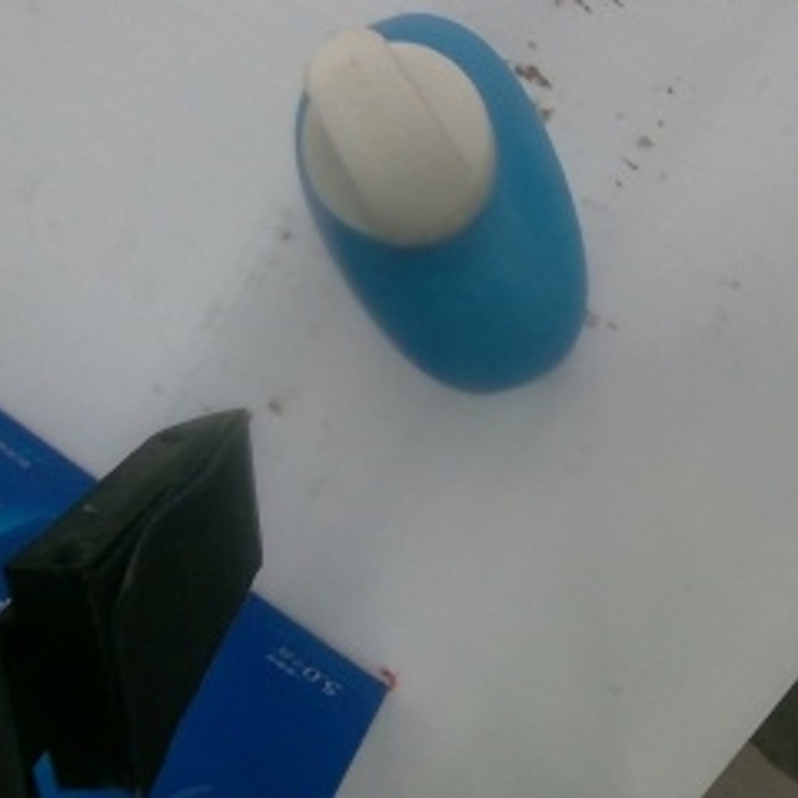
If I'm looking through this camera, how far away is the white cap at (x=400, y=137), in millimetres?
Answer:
119
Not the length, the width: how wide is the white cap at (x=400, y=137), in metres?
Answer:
0.032
